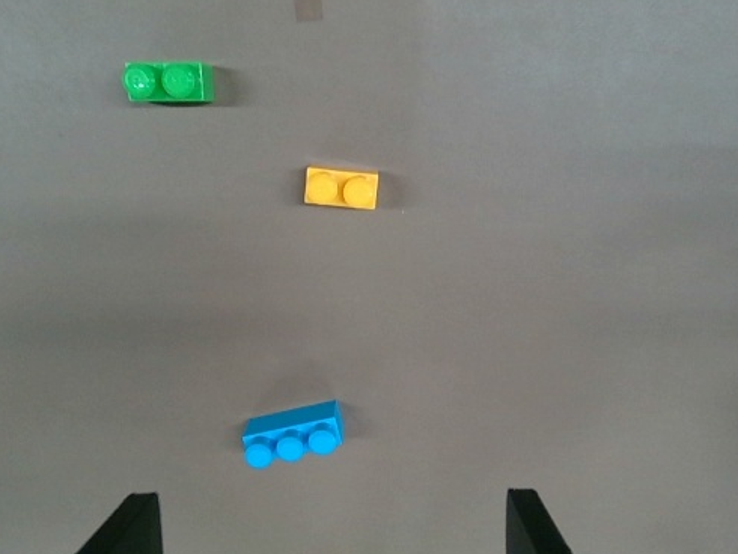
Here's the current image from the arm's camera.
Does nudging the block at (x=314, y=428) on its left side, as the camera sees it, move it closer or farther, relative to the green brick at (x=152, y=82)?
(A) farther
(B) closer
A
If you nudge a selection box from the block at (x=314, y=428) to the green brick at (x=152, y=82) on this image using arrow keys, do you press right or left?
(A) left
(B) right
A
